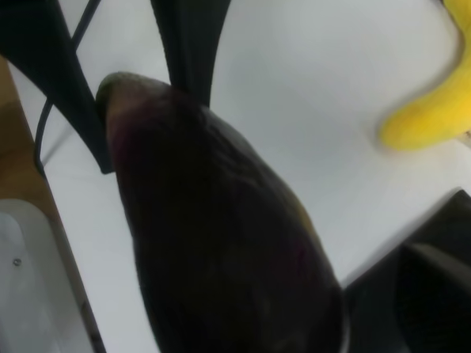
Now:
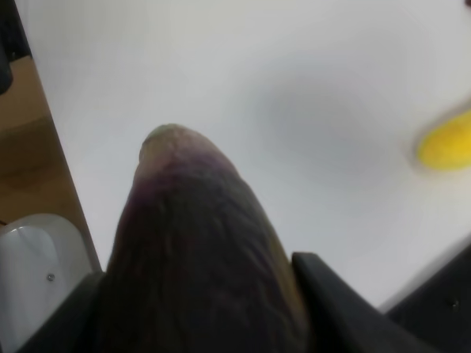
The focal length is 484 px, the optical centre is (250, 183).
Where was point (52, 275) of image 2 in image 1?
[18, 260]
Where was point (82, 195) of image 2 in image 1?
[52, 174]
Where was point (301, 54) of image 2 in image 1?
[271, 38]
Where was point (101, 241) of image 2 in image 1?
[71, 219]
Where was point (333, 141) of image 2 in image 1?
[301, 122]
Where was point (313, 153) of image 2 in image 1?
[282, 134]
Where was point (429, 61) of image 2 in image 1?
[391, 47]
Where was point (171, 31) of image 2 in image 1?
[142, 13]
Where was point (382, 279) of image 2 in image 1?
[346, 254]
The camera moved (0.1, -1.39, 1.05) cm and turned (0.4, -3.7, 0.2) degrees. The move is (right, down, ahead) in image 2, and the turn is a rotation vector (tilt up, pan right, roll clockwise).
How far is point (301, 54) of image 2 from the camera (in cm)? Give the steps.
Same point in image 1: (271, 38)
Lens distortion: small
With the camera's turn undone = (271, 38) rotated by (-0.4, 3.7, -0.2) degrees = (302, 41)
Disparity in y = 41 - 54 = -13 px
Pixels from centre = 41 - 183 = -142 px
Depth = (focal length * move down - pixels from centre * move ahead) / disparity = (484 * (-1.39) - (-142) * 1.05) / (-13) = (-672.76 - (-149.1)) / (-13) = -523.66 / (-13) = 40.3 cm
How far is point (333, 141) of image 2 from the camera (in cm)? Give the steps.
Same point in image 1: (301, 122)
Lens distortion: small
With the camera's turn undone = (301, 122) rotated by (-0.4, 3.7, -0.2) degrees = (333, 125)
Disparity in y = 125 - 141 = -16 px
Pixels from centre = 125 - 183 = -58 px
Depth = (focal length * move down - pixels from centre * move ahead) / disparity = (484 * (-1.39) - (-58) * 1.05) / (-16) = (-672.76 - (-60.9)) / (-16) = -611.86 / (-16) = 38.2 cm
